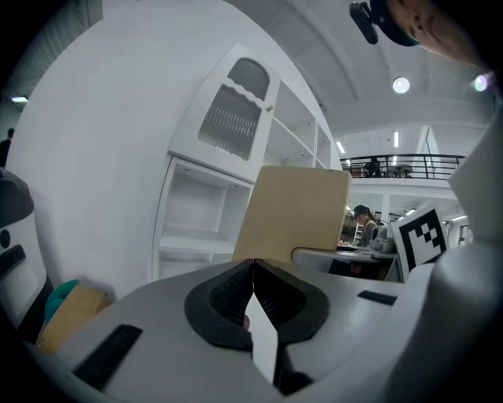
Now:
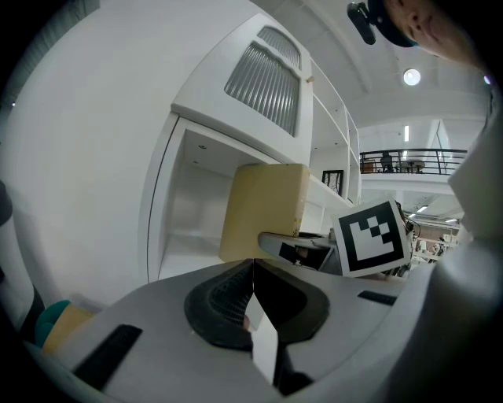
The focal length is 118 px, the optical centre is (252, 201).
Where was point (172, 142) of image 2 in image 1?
[169, 170]
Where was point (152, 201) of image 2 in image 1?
[159, 201]
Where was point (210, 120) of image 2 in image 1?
[189, 158]
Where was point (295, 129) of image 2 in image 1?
[249, 154]
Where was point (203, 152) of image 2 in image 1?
[187, 172]
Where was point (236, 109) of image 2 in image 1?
[204, 149]
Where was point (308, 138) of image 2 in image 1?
[260, 158]
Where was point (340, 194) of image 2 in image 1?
hidden
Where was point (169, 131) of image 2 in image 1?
[167, 164]
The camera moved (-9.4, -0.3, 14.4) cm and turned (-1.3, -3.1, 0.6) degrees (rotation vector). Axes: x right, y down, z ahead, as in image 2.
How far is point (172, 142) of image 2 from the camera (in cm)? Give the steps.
Match in image 1: (169, 170)
Lens distortion: too large to triangulate
Depth by eye ≈ 13.3 cm
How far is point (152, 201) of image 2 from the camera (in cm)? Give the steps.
Match in image 1: (159, 201)
Lens distortion: too large to triangulate
Depth by eye ≈ 12.6 cm
